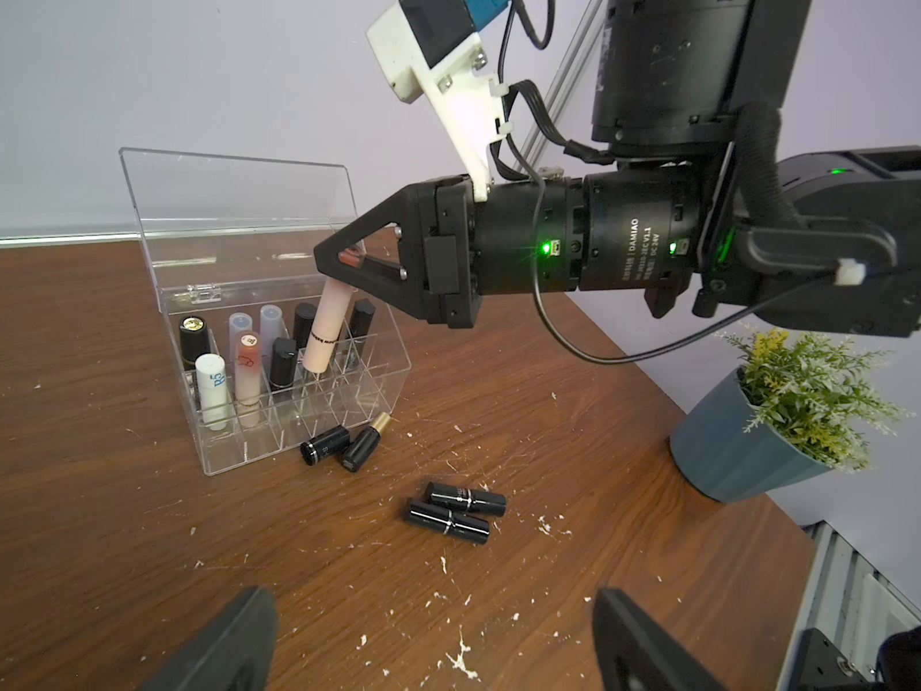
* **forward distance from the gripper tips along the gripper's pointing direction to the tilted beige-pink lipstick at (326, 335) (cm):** 19.8
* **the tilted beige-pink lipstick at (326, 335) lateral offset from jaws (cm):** left by 7.4
